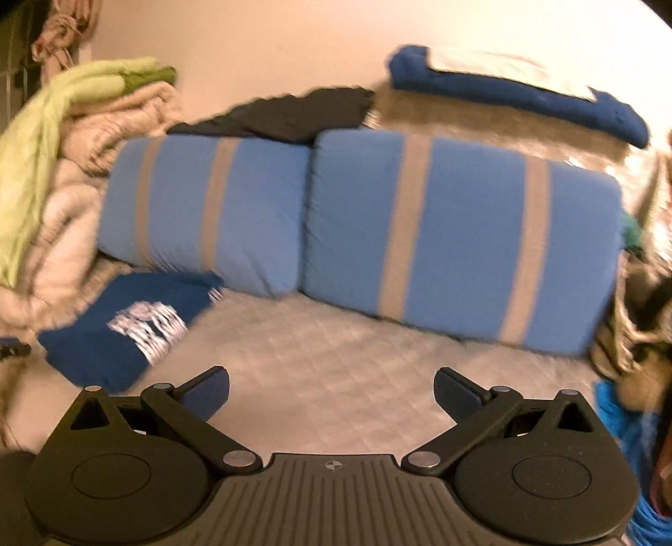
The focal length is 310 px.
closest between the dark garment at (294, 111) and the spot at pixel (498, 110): spot at pixel (498, 110)
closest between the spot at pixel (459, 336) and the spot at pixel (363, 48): spot at pixel (459, 336)
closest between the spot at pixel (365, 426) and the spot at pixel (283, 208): spot at pixel (365, 426)
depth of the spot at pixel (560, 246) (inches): 15.5
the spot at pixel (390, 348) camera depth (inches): 20.0
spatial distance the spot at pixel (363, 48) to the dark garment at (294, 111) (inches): 12.0
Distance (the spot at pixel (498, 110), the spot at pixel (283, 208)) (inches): 17.9
